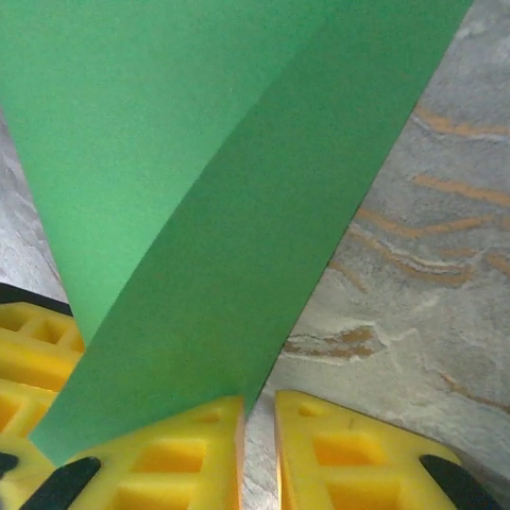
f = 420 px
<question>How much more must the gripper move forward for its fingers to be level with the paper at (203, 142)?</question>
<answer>0.013 meters or so.</answer>
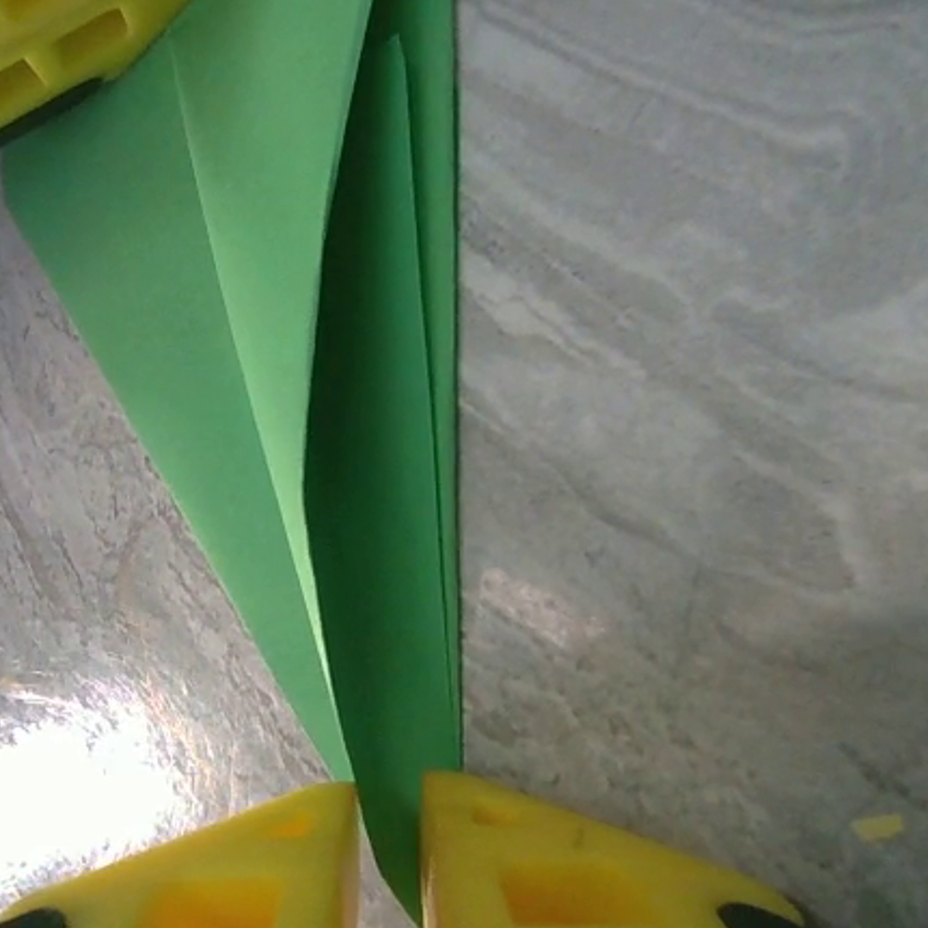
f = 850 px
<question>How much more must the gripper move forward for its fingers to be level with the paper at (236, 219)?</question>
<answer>0.038 meters or so.</answer>
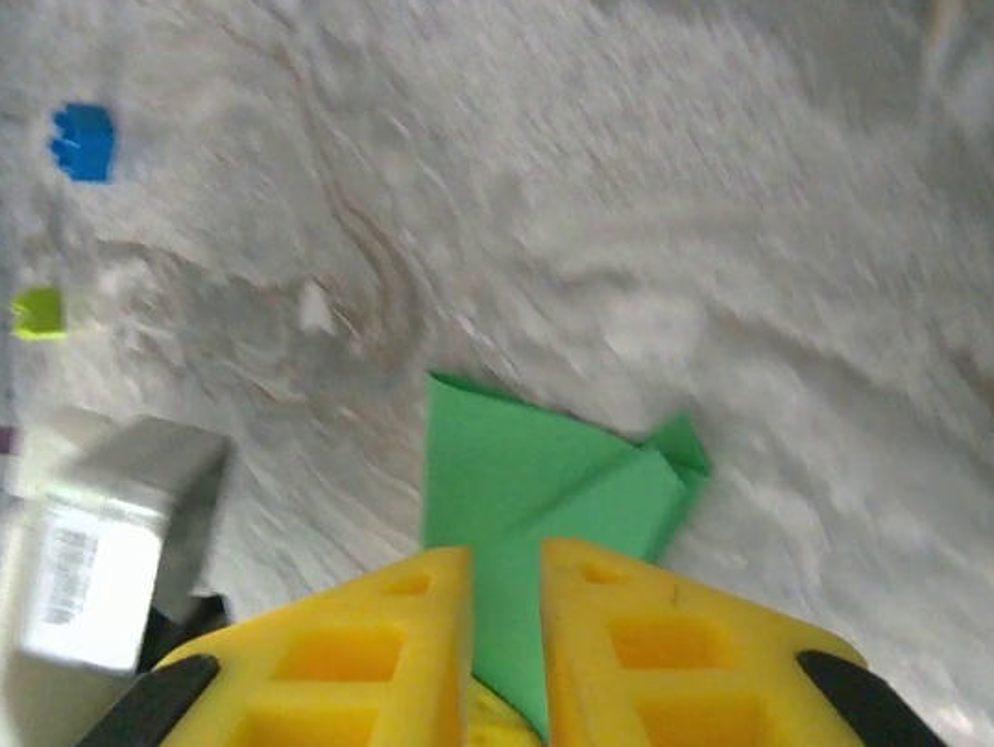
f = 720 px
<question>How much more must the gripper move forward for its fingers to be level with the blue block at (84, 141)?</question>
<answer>0.307 meters or so.</answer>
